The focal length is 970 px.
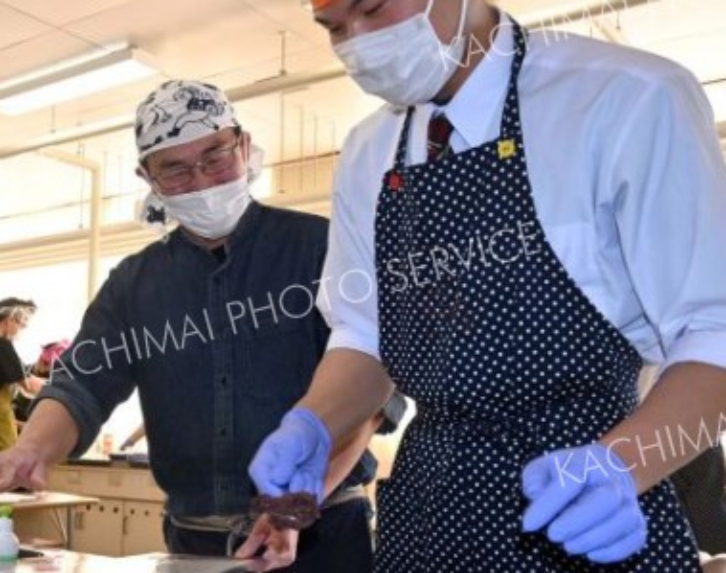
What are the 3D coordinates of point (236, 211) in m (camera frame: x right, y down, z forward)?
(-0.28, -0.17, 2.16)

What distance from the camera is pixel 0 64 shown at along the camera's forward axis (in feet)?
19.7

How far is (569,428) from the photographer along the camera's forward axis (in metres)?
1.29

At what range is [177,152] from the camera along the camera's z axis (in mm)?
2093

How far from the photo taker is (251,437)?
1.99 meters

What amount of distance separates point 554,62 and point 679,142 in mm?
260

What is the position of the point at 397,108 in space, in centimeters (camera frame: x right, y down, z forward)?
(5, -28, 157)

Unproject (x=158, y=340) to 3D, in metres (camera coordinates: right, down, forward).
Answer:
(-0.45, 0.12, 2.12)

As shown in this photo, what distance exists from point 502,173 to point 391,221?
0.62ft

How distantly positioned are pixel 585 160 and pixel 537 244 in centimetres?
13

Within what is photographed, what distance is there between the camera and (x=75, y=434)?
194 centimetres

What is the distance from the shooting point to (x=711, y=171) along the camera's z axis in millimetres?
1229

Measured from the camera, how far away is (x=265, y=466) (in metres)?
1.31

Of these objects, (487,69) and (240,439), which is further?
(240,439)

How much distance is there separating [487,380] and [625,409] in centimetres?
19

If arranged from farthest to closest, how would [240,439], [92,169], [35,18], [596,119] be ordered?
1. [92,169]
2. [35,18]
3. [240,439]
4. [596,119]

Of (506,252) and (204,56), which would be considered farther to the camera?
(204,56)

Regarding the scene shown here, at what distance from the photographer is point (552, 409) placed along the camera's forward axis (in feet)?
4.28

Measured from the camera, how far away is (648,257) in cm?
124

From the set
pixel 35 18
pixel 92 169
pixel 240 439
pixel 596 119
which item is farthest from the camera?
pixel 92 169

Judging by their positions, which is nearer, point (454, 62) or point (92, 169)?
point (454, 62)

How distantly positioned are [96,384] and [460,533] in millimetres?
1051

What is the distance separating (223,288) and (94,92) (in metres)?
4.84
